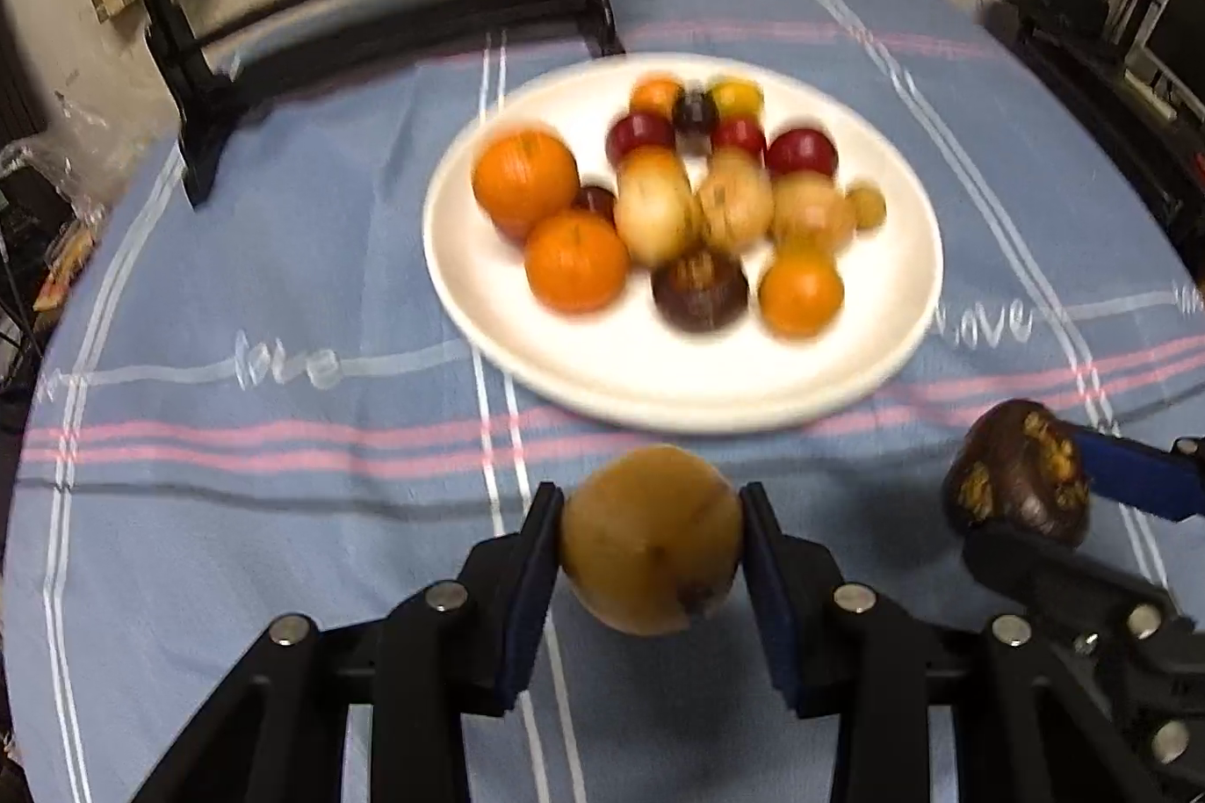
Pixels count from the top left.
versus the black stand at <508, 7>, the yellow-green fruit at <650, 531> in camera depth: closer
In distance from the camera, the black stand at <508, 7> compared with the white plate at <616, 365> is farther.
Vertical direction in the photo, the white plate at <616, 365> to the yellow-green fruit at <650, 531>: down.
